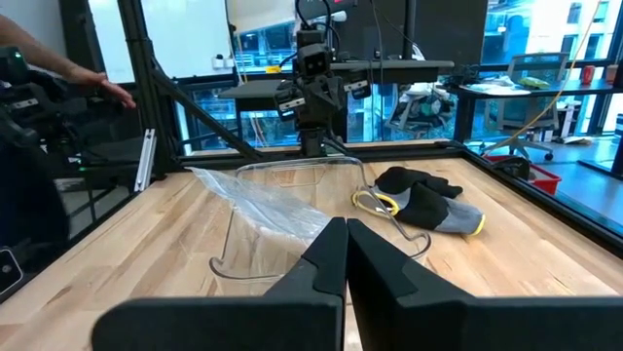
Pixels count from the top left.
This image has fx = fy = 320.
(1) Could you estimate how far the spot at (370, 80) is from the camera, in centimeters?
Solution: 60.2
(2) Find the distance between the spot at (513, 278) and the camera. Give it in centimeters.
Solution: 35.5
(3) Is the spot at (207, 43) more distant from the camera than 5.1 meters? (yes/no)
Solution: No
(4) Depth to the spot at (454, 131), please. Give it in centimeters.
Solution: 271.4
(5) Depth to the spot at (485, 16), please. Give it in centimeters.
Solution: 253.3
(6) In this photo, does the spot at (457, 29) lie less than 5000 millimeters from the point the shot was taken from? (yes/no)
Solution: Yes
